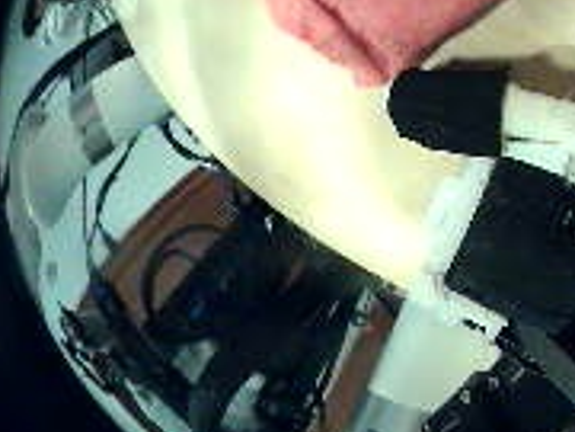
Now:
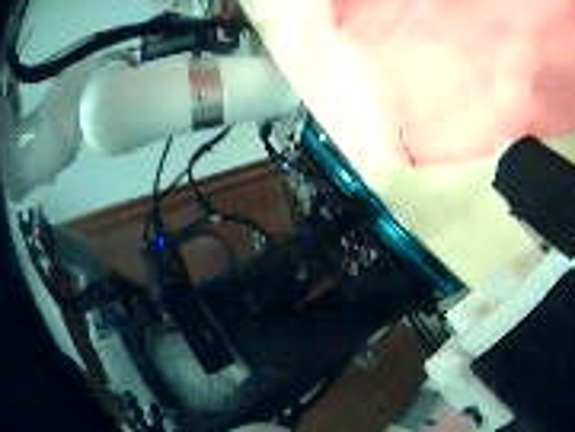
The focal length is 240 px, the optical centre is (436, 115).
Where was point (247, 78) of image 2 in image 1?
[118, 88]
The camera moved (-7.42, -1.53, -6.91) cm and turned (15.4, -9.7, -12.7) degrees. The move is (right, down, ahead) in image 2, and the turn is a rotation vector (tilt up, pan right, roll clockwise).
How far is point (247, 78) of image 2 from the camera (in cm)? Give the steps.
Same point in image 1: (118, 88)
Lens distortion: too large to triangulate
Depth ≈ 27.0 cm
